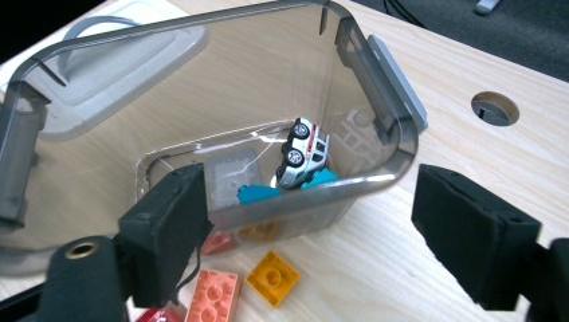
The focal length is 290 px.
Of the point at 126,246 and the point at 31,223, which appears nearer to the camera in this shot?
the point at 126,246

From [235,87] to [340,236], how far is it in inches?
6.66

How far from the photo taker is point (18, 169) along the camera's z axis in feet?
0.56

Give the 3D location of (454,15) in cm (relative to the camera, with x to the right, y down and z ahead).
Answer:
(80.8, -69.0, 137.3)

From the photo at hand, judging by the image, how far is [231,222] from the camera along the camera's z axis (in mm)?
139

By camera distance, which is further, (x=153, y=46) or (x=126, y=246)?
(x=153, y=46)

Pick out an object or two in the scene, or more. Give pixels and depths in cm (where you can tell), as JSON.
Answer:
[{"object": "toy car", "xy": [303, 152], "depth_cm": 25.6}, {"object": "pale square plate", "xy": [230, 172], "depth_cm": 29.4}, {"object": "blue brick", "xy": [256, 193]}]

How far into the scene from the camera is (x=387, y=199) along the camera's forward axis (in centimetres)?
27.8

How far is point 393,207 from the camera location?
10.79 inches

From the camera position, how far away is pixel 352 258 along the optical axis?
253 millimetres

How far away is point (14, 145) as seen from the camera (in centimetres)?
17.5

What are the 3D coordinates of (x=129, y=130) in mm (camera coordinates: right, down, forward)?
(-157, -30, 295)

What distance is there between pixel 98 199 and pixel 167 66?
0.507 feet

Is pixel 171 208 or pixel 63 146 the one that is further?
pixel 63 146

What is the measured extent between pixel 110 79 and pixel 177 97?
0.183 feet

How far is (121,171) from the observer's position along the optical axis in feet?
0.99

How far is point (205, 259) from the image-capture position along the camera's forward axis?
0.841 feet

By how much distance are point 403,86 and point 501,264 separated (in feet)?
0.50
